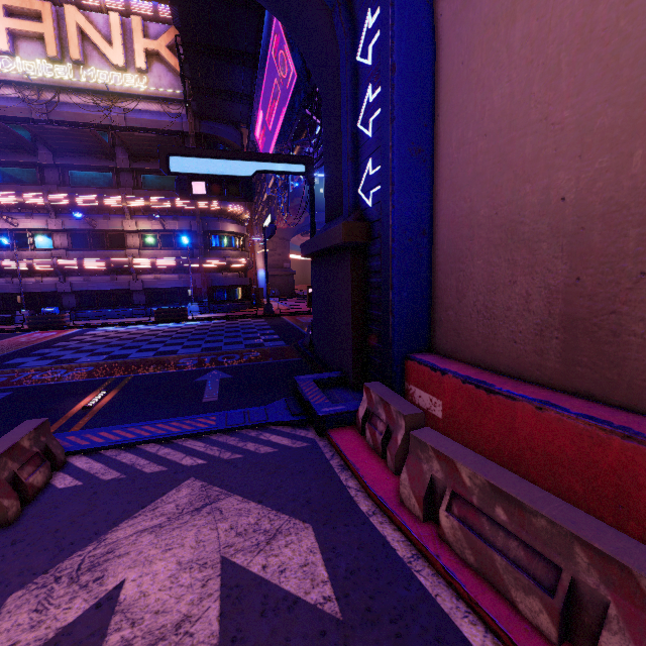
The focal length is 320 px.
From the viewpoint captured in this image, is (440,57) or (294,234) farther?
(294,234)

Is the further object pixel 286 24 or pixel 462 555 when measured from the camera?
pixel 286 24

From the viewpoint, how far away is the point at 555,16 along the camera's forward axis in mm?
3818

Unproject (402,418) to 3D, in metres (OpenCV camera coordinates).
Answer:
(1.12, 1.35, 4.55)

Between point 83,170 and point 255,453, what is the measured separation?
29.5 meters

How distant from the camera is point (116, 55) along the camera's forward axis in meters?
22.7

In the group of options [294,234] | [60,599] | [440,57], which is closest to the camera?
[60,599]

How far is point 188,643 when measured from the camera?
8.69 ft

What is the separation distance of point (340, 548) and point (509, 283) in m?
4.07

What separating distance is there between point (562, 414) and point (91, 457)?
23.1 feet

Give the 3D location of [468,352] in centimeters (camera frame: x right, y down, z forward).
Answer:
(246, 50, 545)

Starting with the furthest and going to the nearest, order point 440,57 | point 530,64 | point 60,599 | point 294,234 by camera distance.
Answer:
1. point 294,234
2. point 440,57
3. point 530,64
4. point 60,599

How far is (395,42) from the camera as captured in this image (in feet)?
18.0

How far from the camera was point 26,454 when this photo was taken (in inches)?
183

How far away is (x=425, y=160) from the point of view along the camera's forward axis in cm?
589

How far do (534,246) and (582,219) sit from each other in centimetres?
60

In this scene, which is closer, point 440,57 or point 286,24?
point 440,57

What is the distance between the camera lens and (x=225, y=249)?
28562mm

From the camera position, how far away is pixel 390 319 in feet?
20.1

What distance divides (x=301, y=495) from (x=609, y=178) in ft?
17.3

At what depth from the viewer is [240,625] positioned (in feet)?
9.11

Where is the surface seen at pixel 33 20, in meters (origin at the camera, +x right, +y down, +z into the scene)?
(-19.49, -20.37, 21.77)

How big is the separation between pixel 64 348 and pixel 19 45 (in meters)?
22.5
